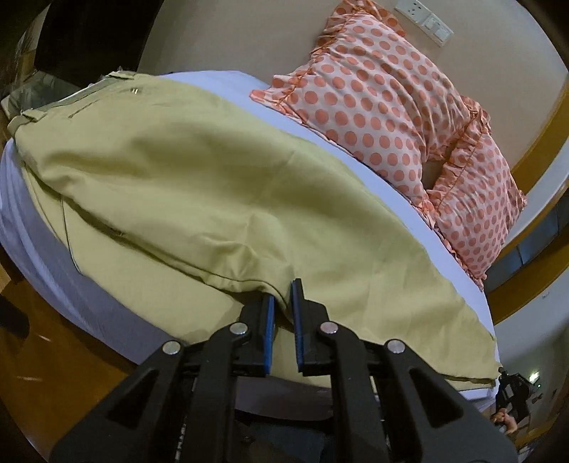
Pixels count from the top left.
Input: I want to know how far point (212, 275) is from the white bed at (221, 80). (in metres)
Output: 0.40
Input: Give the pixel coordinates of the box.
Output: Box not found.
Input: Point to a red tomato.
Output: No red tomato in view.
